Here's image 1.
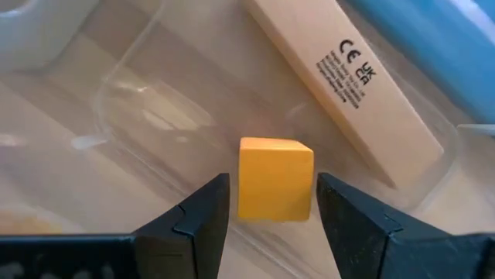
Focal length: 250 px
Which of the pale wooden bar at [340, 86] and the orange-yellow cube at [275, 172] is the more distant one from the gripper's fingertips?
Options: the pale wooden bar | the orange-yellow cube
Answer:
the pale wooden bar
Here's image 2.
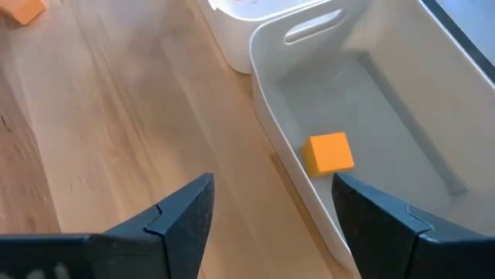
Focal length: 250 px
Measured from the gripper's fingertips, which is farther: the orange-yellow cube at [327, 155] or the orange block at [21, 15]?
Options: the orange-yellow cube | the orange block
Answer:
the orange block
